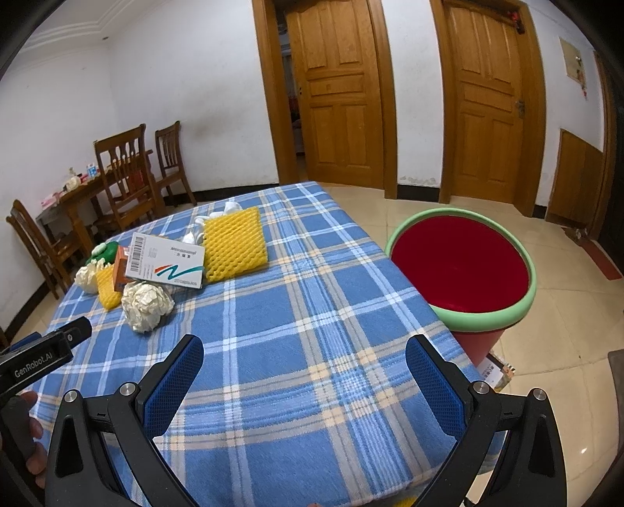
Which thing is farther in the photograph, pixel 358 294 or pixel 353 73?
pixel 353 73

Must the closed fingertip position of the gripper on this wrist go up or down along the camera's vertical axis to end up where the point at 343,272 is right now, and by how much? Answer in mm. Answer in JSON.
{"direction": "up", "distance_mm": 30}

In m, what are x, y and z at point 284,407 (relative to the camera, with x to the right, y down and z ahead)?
(-0.015, 0.095, 0.142)

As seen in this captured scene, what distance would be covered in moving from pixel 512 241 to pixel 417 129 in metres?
1.53

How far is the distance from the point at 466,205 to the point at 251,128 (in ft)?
6.17

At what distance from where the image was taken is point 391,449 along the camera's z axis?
4.18 inches

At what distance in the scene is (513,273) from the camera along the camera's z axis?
280mm

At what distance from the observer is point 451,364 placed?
76 millimetres

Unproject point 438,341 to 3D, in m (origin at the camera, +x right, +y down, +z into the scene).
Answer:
(0.103, 0.059, 0.162)

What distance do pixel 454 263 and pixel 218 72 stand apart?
7.174 ft

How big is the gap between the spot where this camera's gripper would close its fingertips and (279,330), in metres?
0.08

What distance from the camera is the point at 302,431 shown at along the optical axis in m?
0.13

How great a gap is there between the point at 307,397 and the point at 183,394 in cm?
9.1

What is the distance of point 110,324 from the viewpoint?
0.732 ft

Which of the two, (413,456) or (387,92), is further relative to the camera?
(387,92)

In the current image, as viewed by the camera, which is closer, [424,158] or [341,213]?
[341,213]

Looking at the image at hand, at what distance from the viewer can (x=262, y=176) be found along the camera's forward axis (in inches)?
78.74

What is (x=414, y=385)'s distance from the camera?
138 millimetres

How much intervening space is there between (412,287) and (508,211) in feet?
6.90

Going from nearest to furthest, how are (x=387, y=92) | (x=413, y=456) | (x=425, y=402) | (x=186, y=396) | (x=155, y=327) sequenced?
(x=413, y=456) < (x=425, y=402) < (x=186, y=396) < (x=155, y=327) < (x=387, y=92)

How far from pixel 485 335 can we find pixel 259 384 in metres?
0.25

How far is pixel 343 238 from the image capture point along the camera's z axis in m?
0.31

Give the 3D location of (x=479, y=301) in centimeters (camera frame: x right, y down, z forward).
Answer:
(35.7, 7.2, 40.1)

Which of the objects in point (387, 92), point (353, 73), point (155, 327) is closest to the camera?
point (155, 327)

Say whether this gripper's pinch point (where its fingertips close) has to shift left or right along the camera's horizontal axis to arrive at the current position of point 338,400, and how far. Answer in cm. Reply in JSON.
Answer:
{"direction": "right", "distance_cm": 2.0}

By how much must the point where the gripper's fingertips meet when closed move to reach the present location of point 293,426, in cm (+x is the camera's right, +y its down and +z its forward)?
(-1.0, 6.6, 0.1)

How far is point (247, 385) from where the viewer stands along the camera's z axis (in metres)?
0.16
